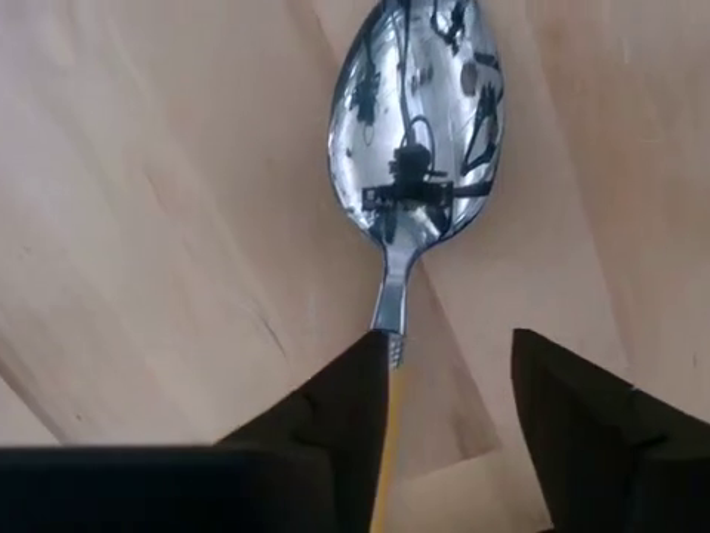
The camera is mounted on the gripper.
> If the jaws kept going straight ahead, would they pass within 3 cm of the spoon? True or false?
false
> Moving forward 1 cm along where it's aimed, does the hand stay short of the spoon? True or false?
true
